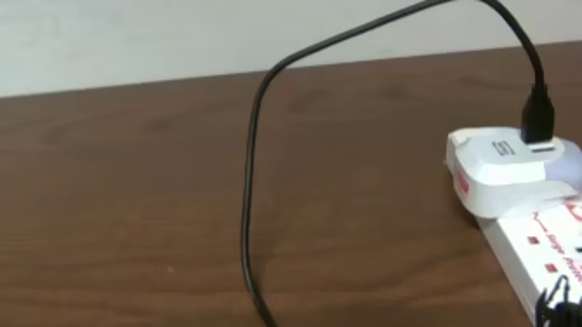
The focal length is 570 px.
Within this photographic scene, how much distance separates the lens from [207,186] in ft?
1.445

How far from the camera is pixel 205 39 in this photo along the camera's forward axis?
600 millimetres

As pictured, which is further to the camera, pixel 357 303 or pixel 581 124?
pixel 581 124

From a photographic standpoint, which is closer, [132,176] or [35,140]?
[132,176]

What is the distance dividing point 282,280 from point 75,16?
39.2 centimetres

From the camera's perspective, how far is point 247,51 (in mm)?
610

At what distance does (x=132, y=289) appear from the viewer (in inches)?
13.79

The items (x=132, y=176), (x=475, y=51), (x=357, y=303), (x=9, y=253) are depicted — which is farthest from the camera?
(x=475, y=51)

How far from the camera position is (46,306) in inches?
13.48

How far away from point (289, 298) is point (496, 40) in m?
0.418

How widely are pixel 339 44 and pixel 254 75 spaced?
98 millimetres

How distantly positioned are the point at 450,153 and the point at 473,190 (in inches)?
2.11

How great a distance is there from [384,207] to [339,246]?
0.166 feet

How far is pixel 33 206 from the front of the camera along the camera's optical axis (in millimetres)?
437

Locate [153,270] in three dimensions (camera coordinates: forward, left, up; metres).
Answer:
(0.365, 0.090, -0.070)

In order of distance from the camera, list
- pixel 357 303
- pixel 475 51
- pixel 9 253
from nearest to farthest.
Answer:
pixel 357 303 → pixel 9 253 → pixel 475 51

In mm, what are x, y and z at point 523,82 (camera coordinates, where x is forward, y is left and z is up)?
(545, -217, 76)

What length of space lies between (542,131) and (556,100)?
190mm

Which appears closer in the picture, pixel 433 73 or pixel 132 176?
pixel 132 176

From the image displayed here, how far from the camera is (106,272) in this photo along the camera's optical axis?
36.6cm

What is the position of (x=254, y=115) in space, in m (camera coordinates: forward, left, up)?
(0.437, 0.029, 0.037)

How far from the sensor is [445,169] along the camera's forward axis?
1.429 feet

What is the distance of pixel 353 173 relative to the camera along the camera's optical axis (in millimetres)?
441
